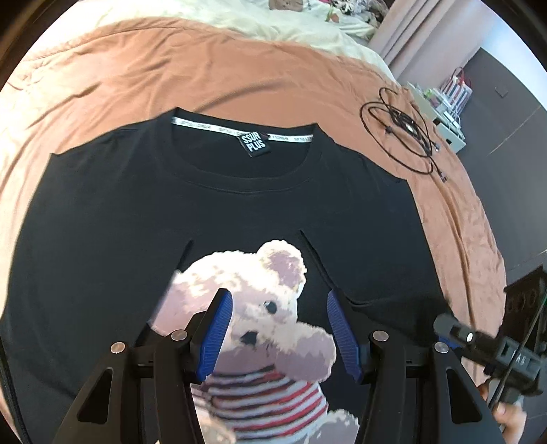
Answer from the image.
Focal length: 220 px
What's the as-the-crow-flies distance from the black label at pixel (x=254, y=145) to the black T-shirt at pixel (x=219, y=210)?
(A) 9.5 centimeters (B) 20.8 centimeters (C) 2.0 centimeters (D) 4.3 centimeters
A
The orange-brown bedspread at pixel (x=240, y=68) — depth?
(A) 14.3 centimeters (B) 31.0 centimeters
B
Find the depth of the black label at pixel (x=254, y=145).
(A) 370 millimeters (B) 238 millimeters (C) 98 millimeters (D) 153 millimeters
B
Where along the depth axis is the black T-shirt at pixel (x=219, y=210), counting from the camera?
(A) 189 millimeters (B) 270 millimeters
A
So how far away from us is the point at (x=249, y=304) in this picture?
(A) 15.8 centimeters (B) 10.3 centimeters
A
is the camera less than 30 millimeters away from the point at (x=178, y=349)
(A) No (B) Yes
A
